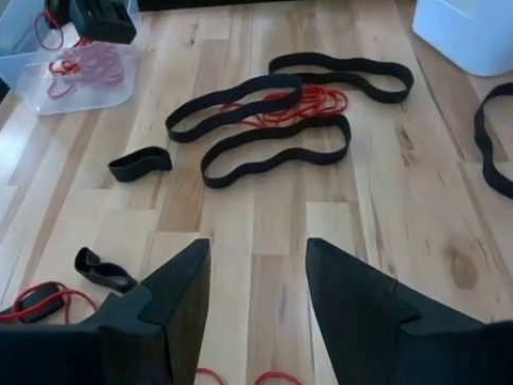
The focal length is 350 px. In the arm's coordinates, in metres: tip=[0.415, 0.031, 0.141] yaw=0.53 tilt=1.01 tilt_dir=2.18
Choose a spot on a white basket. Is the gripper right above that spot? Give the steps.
White basket: at (98, 87)
Going straight down, the gripper lands at: (276, 362)
Offset right in the picture ≈ -0.165 m
Offset up in the picture ≈ 0.264 m
Picture right, in the arm's axes = (cos(yaw), sin(yaw)) = (cos(0.53), sin(0.53)) = (0.863, 0.506)
Picture up, in the arm's axes = (-sin(yaw), cos(yaw)) = (-0.506, 0.863)
Move = offset right × picture right + offset up × picture up = -0.165 × (0.863, 0.506) + 0.264 × (-0.506, 0.863) = (-0.276, 0.144) m
Target = tip + move = (0.415, 0.031) + (-0.276, 0.144) = (0.139, 0.175) m
Distance to move = √((-0.276)² + 0.144²) = 0.311 m
Lined up (within 0.02 m)? 0.311 ≥ 0.02, so no
